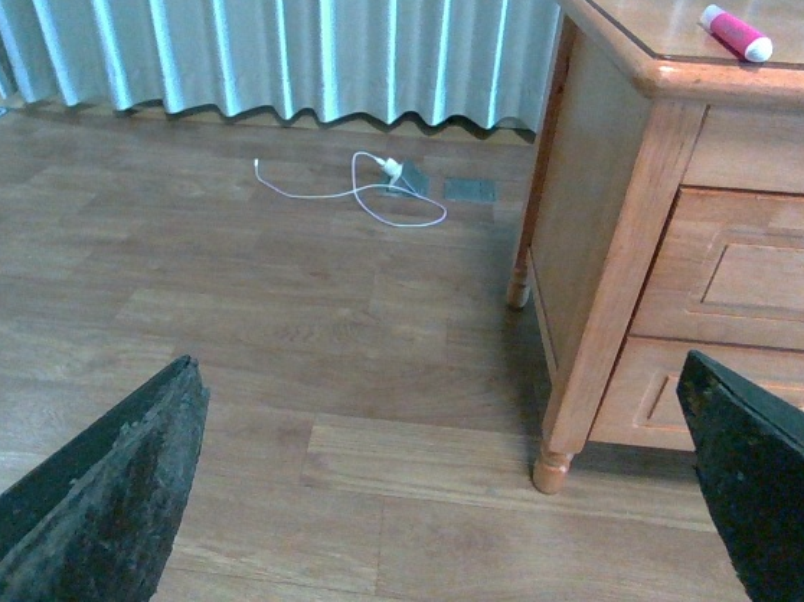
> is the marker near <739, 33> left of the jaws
no
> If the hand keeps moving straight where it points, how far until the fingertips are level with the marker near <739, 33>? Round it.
35 cm
